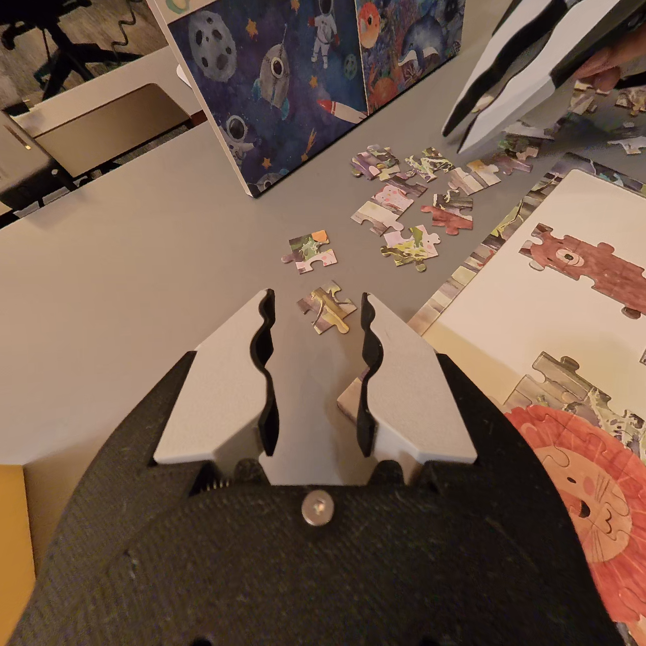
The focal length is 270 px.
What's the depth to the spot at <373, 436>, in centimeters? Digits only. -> 7.3
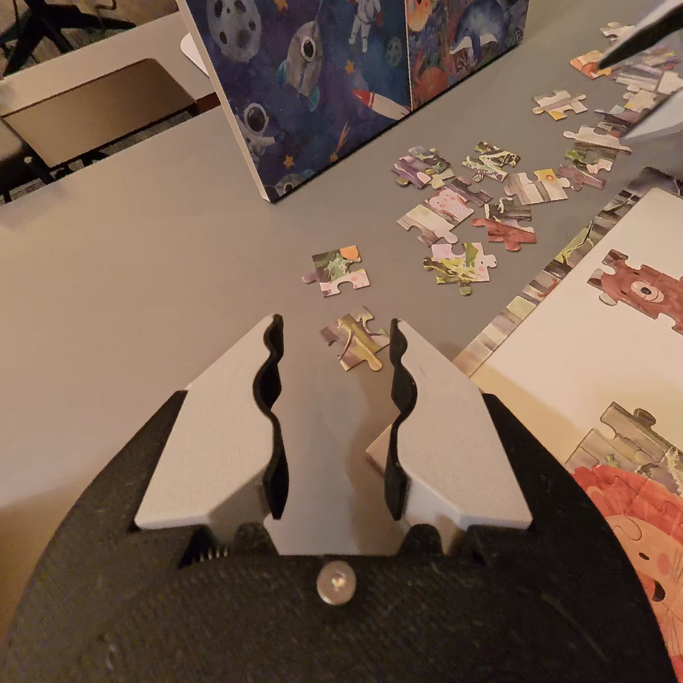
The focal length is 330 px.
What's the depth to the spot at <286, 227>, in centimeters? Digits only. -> 24.4
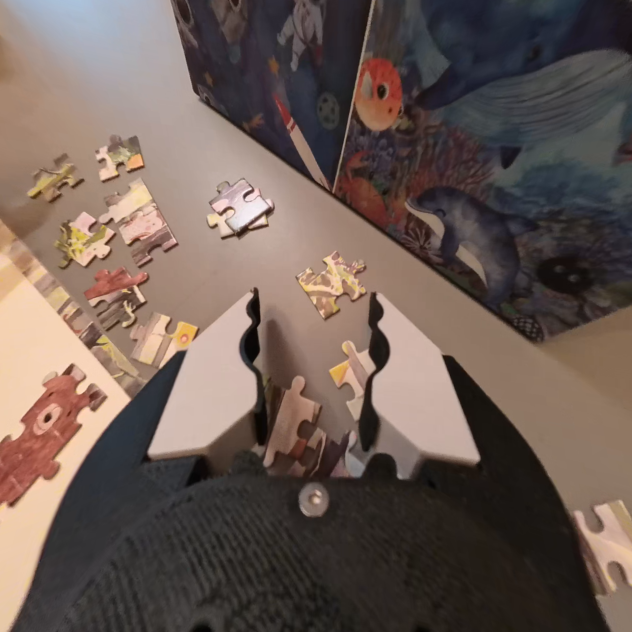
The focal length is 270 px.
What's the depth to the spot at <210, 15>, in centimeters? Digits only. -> 15.7
